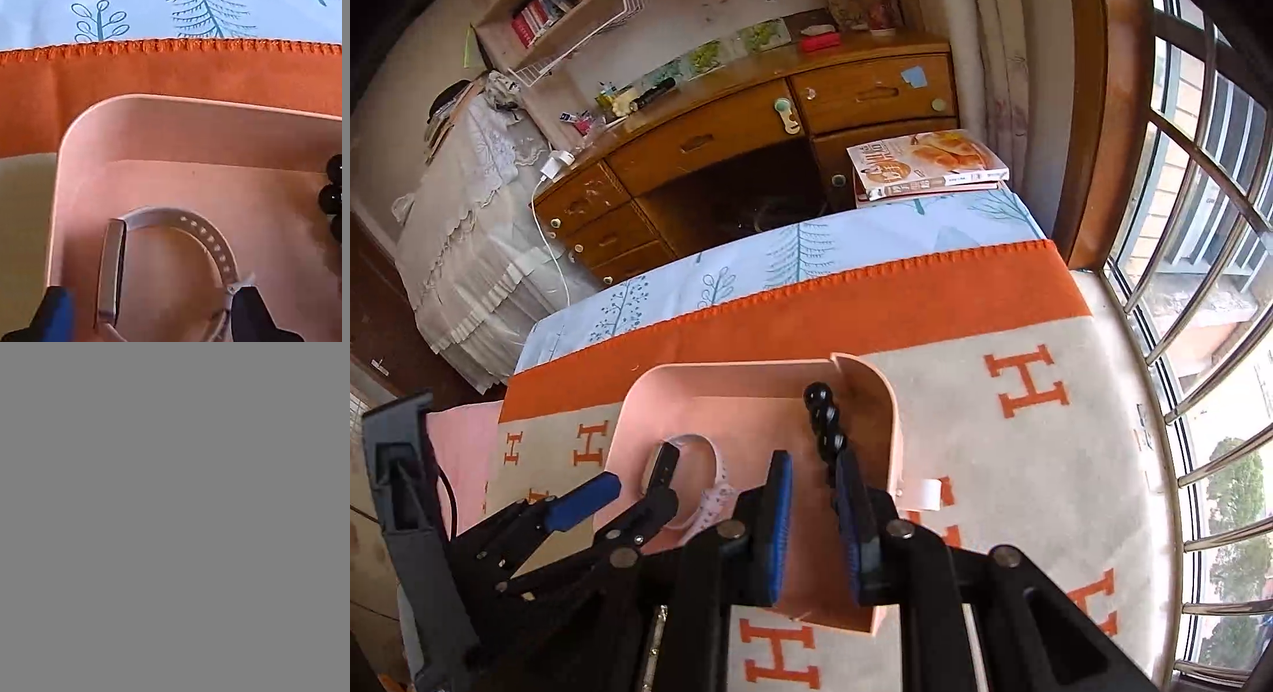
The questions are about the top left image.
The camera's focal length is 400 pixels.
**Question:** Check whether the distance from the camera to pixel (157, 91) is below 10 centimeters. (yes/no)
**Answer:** No

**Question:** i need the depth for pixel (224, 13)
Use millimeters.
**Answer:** Roughly 278 millimeters

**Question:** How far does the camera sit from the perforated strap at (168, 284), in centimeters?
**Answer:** Roughly 16.1 centimeters

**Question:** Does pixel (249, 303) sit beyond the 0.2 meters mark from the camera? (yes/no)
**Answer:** No

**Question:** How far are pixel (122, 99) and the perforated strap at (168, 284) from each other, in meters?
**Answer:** Roughly 0.077 meters

